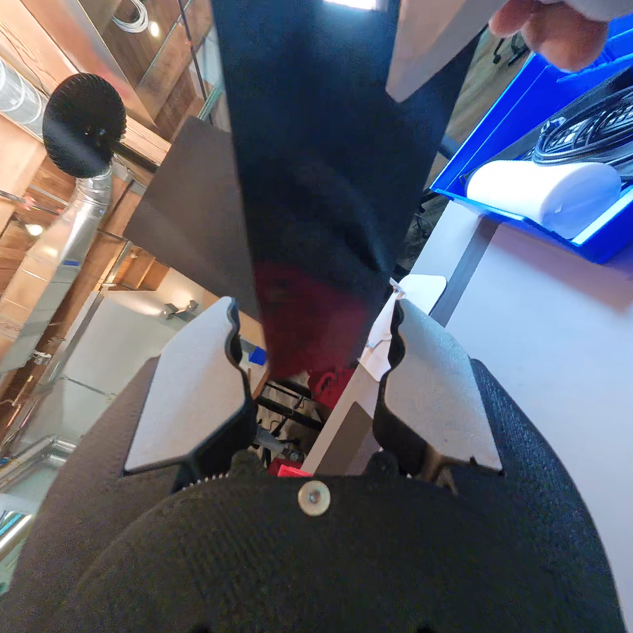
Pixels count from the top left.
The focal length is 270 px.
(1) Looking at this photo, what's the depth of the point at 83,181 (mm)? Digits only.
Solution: 2382
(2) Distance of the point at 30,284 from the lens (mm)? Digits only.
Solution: 2436
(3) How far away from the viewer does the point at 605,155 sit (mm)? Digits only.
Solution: 292
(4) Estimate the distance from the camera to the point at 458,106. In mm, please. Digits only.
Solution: 3210
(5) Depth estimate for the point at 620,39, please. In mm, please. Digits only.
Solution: 290
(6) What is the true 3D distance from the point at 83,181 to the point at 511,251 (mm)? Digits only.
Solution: 3298
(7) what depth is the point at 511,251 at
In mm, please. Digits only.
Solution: 374
